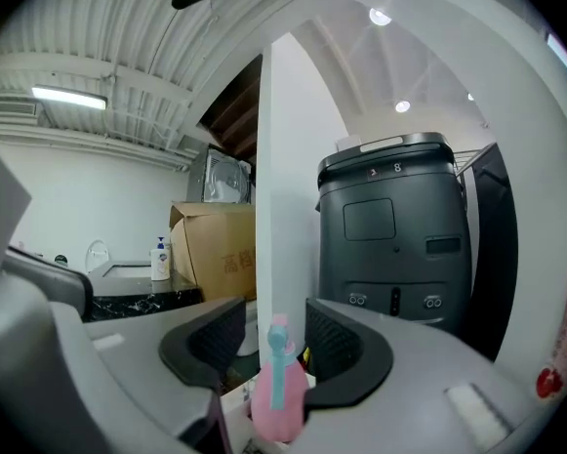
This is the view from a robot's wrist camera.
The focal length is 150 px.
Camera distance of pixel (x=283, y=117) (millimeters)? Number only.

716

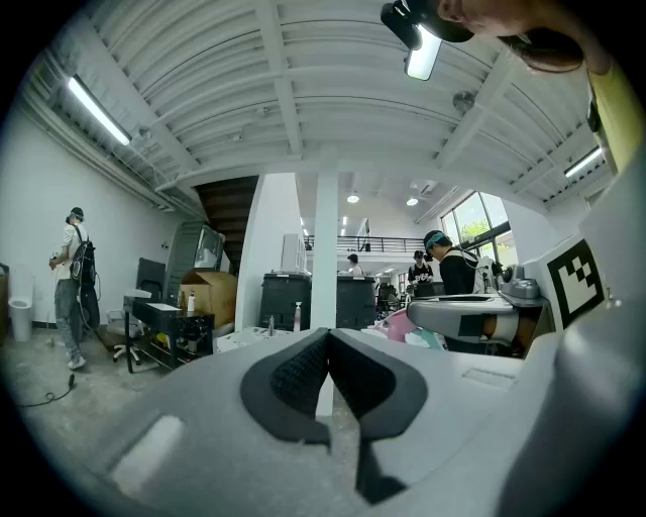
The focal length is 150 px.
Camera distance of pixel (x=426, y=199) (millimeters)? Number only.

5927

